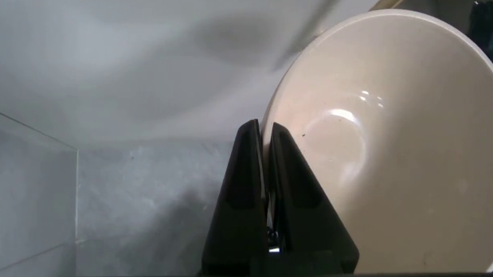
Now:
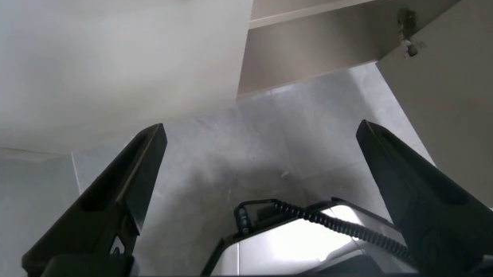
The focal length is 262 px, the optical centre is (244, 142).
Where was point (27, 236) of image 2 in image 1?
[33, 222]
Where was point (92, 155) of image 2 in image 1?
[98, 156]
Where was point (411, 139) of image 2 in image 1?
hidden
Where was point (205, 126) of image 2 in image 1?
[208, 151]
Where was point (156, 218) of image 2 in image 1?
[144, 227]
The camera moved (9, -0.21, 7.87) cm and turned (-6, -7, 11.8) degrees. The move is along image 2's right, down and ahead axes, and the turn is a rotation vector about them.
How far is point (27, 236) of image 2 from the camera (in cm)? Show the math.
In image 1: (33, 222)
Lens distortion: small
Corrected for the turn = (33, 222) rotated by (6, 7, -11.8) degrees = (102, 221)
Shift in x = 102 - 27 = 75 px
Pixels from centre = 102 - 244 = -142 px
Depth = (focal length * move right - pixels from centre * move ahead) / shift = (262 * 9 - (-142) * 7.87) / 75 = (2358 - (-1117.54)) / 75 = 3475.54 / 75 = 46.3 cm
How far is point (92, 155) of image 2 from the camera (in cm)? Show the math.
In image 1: (98, 156)
Lens distortion: small
Corrected for the turn = (98, 156) rotated by (6, 7, -11.8) degrees = (141, 153)
Shift in x = 141 - 92 = 49 px
Pixels from centre = 141 - 244 = -103 px
Depth = (focal length * move right - pixels from centre * move ahead) / shift = (262 * 9 - (-103) * 7.87) / 49 = (2358 - (-810.61)) / 49 = 3168.61 / 49 = 64.7 cm
